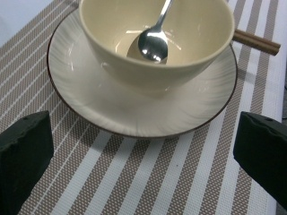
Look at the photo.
Distance from camera: which is greater, the spoon at 153,42 or the surface at 250,55?
surface at 250,55

Determine whether the saucer at 92,96 is positioned at a distance of less than 18 in from the camera. (yes/no)
Yes

Depth reading at the surface at 182,54 in inches? Digits only.
8.3

Which object, the surface at 273,178 or the surface at 75,43, has more distance to the camera?
surface at 75,43

Can you tell how much farther the camera is from the surface at 274,34 than from the surface at 82,124 in inches? Digits only.
3.9

Roughly how far is the saucer at 92,96 from the surface at 182,54 in the actual scene in inches? Digits only.
4.1

Tell me how far into the scene the surface at 115,182 sits, measured from the camera. (in inches) Digits only.
6.2

